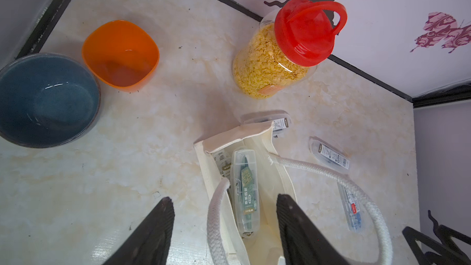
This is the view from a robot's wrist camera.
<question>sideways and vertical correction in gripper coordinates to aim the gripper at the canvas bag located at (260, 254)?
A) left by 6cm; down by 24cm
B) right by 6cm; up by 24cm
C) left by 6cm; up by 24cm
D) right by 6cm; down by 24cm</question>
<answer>D</answer>
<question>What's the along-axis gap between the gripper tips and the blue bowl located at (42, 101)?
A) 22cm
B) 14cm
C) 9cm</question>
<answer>A</answer>
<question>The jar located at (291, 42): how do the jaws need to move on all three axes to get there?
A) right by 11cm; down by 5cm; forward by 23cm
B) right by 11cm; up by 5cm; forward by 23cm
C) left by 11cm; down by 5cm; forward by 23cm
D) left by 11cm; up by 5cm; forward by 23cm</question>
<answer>B</answer>
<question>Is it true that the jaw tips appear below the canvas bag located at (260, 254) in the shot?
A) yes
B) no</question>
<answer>B</answer>
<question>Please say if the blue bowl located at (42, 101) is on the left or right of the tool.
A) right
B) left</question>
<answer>B</answer>
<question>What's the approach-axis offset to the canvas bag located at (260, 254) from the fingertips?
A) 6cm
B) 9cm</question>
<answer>B</answer>
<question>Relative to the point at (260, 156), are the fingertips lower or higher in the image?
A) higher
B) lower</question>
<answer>B</answer>
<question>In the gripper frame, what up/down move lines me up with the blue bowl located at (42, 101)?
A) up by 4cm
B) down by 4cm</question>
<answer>B</answer>
